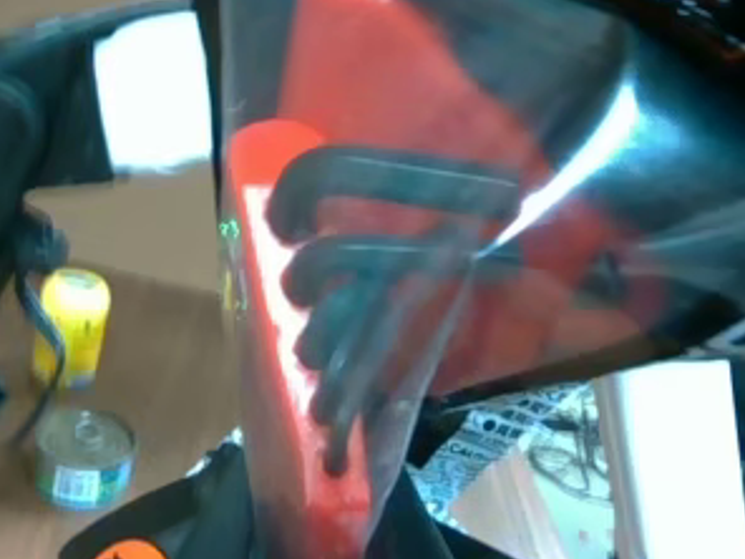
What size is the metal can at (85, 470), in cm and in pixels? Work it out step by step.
Actual size: about 7.2 cm
Edge pixels: (85, 411), (85, 509)
Size in the image = 509 - 411 = 98 px
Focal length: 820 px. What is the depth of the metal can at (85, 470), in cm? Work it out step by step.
Depth = focal length * actual size / size in the image = 820 * 7.2 / 98 = 60.2 cm
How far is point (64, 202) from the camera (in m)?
0.927
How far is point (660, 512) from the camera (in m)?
0.376
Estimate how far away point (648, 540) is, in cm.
38.1
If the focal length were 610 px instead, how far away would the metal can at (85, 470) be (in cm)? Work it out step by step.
Depth = focal length * actual size / size in the image = 610 * 7.2 / 98 = 44.8 cm
